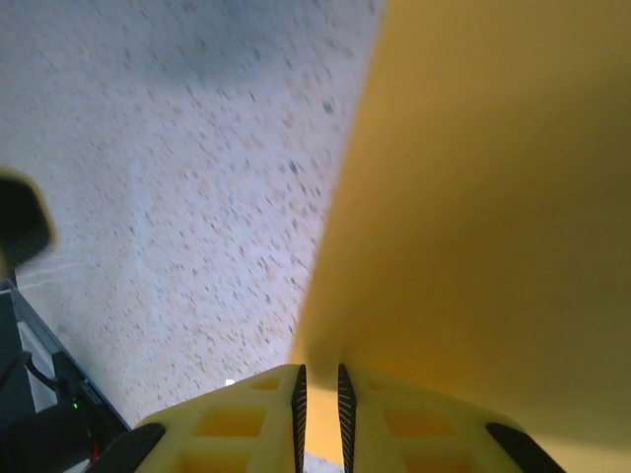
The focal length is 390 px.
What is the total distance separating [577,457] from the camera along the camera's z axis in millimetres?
98

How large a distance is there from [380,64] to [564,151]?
5.6cm

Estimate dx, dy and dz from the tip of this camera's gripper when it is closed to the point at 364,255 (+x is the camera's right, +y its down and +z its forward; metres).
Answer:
(0.014, -0.029, 0.037)

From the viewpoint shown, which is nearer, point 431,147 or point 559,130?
point 559,130

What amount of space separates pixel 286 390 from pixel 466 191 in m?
0.07

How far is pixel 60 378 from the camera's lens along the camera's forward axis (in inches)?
17.14

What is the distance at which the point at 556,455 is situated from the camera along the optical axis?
0.332ft

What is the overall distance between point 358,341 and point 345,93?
0.277 feet

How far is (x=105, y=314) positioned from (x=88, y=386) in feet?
0.43

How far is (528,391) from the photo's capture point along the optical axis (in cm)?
10.1

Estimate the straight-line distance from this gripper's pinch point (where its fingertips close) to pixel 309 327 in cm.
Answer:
6.3

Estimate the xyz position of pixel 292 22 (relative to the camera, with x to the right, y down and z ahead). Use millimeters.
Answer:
(-8, -75, 132)

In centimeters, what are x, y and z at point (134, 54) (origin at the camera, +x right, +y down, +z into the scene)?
(-9.8, -10.0, 20.6)

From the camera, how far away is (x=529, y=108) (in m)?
0.09

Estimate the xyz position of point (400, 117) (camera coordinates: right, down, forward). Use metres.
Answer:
(0.024, -0.036, 0.112)

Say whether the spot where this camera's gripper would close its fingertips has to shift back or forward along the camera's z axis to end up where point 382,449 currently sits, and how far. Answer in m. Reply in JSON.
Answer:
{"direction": "back", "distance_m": 0.038}

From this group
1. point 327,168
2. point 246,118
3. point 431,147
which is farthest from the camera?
point 246,118

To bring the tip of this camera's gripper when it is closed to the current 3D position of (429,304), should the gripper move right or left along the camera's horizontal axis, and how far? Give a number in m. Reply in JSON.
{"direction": "right", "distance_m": 0.033}

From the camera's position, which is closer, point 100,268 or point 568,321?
point 568,321

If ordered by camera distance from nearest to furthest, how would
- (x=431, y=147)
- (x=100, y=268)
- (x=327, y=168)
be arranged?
(x=431, y=147), (x=327, y=168), (x=100, y=268)

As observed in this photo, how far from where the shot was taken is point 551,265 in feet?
0.30

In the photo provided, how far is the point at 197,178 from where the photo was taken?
18.9 cm

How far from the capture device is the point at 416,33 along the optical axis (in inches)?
4.11

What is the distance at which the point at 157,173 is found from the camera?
0.705ft

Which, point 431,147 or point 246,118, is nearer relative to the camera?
point 431,147

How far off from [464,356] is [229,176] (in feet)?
0.39

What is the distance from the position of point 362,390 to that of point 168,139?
6.80 inches
